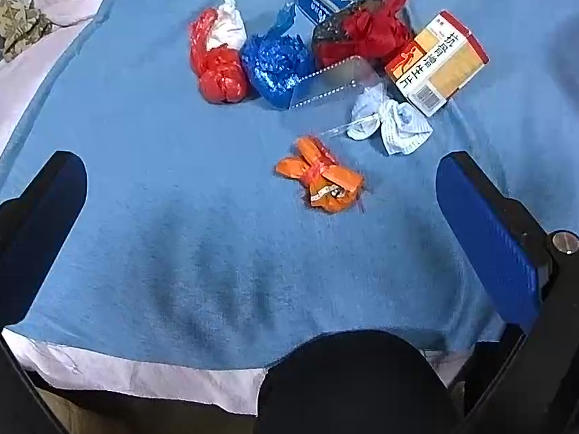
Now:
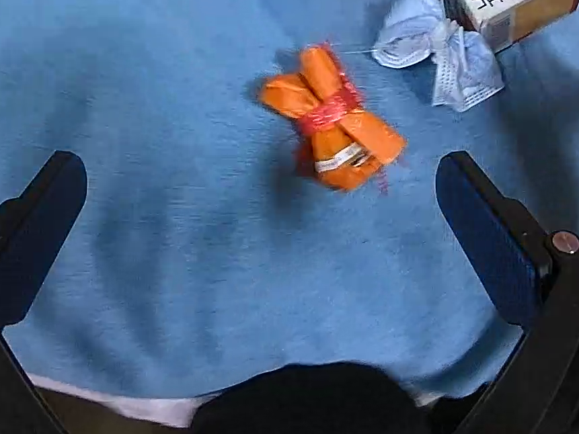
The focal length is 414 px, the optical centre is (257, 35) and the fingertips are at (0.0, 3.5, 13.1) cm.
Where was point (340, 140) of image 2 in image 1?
[323, 184]
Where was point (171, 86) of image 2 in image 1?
[226, 177]
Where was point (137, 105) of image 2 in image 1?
[210, 191]
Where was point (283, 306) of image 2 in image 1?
[308, 287]
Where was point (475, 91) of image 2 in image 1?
[414, 139]
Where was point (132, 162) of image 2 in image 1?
[210, 220]
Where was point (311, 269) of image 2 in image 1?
[320, 261]
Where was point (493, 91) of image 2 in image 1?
[427, 135]
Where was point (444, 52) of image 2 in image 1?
[387, 120]
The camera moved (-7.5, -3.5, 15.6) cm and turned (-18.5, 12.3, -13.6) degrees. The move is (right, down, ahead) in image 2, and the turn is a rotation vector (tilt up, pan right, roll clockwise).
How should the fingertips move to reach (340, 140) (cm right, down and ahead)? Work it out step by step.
In image 1: (323, 184)
Lens distortion: small
With the camera's turn undone = (323, 184) rotated by (18.5, -12.3, 13.6) degrees = (213, 45)
Disparity in x = 213 − 340 = -127 px
Pixels from centre = 213 − 257 = -44 px
Depth = (focal length × move right − pixels from centre × move ahead) / disparity = (414 × (-7.5) − (-44) × 15.6) / (-127) = (-3105 − (-686.4)) / (-127) = -2418.6 / (-127) = 19.0 cm
Right of the camera ≈ 3.9 cm
Down from the camera ≈ 5.0 cm
From the fingertips = (right, down, depth) − fingertips = (3.9, 5.0, 19.0) − (0.0, 3.5, 13.1) = (3.9, 1.5, 5.9) cm
Would the fingertips close on that exact spot? no
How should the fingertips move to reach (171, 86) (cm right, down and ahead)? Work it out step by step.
In image 1: (226, 177)
Lens distortion: too large to triangulate
Depth ≈ 21.7 cm
Right of the camera = (x − centre x) × depth / focal length = (171 − 257) × 21.7 / 414 = -4.5 cm
Down from the camera = (y − centre y) × depth / focal length = (86 − 35) × 21.7 / 414 = 2.7 cm
From the fingertips = (right, down, depth) − fingertips = (-4.5, 2.7, 21.7) − (0.0, 3.5, 13.1) = (-4.5, -0.8, 8.6) cm
Would the fingertips close on that exact spot? no
